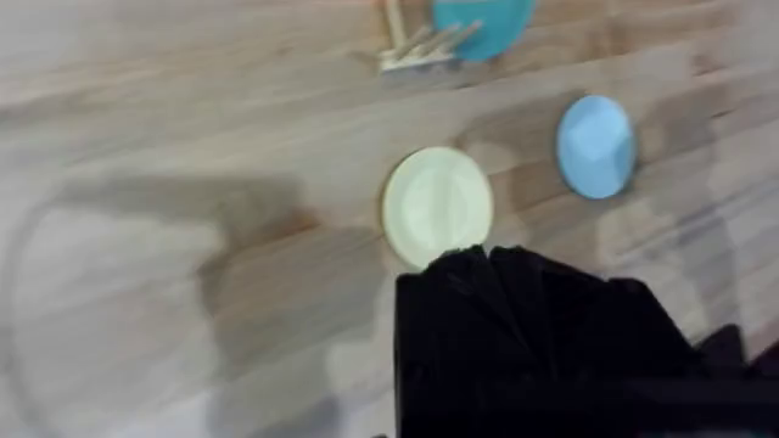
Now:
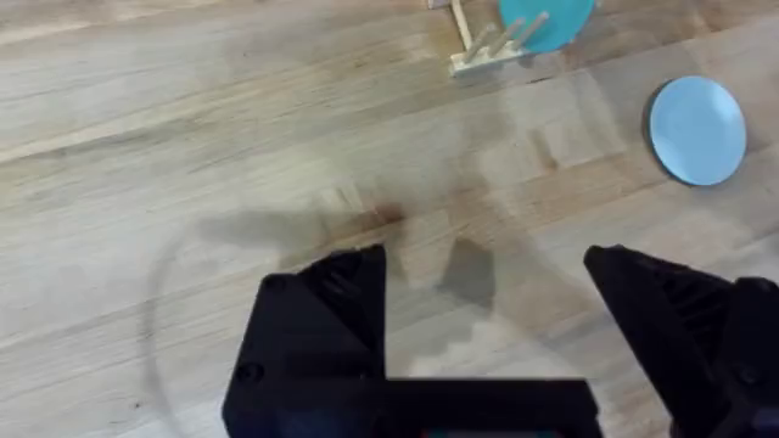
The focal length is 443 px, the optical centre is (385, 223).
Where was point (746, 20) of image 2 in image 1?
[643, 46]
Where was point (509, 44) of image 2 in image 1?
[441, 47]
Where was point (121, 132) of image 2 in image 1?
out of view
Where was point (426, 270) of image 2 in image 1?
[343, 276]
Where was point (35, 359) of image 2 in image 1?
out of view
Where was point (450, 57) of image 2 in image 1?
[381, 54]
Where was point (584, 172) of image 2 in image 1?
[498, 181]
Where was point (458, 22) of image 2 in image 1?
[389, 17]
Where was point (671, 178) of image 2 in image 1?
[571, 190]
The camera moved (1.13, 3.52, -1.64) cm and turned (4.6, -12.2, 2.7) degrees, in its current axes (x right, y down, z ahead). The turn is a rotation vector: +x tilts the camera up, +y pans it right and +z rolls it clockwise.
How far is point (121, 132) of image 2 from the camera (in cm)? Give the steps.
Match in image 1: out of view, so can't triangulate
Depth by eye ~ 36.2 cm
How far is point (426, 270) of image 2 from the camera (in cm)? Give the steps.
Match in image 1: (343, 276)
Lens distortion: small
Without the rotation = (343, 276) rotated by (-4.6, 12.2, -2.7) degrees = (441, 313)
Shift in y = 313 - 270 = 43 px
Pixels from centre = 313 - 223 = 90 px
Depth = (focal length * move down - pixels from centre * move ahead) / shift = (443 * 3.52 - 90 * (-1.64)) / 43 = (1559.36 - (-147.6)) / 43 = 1706.96 / 43 = 39.7 cm
